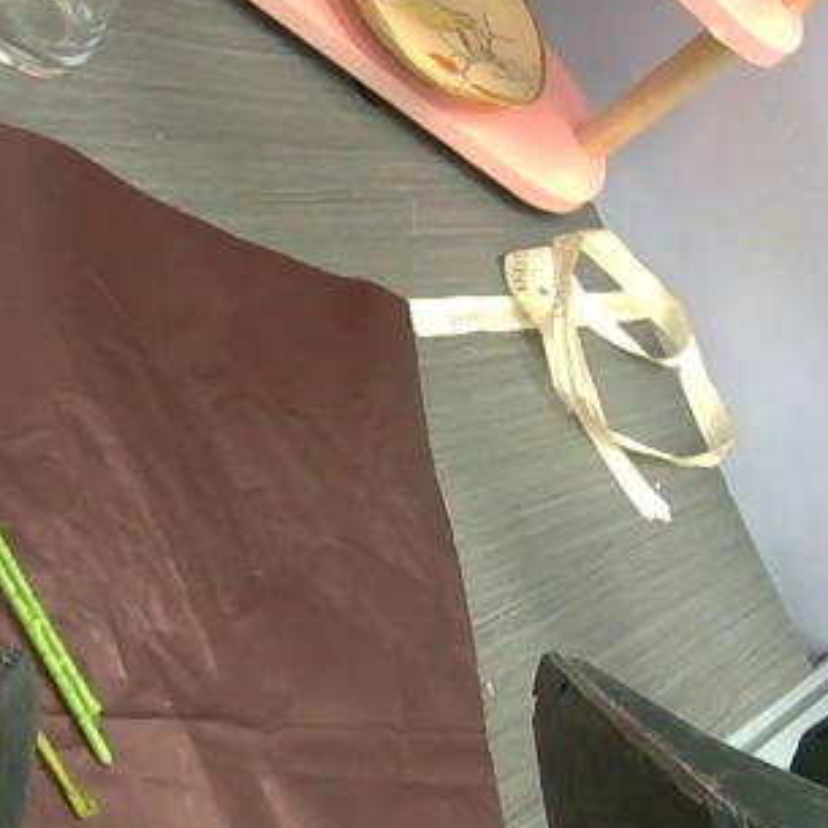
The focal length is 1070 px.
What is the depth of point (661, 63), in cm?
75.8
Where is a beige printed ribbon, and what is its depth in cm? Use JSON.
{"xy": [549, 291], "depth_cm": 74.7}
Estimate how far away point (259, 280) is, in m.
0.573
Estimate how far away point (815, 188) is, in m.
0.768
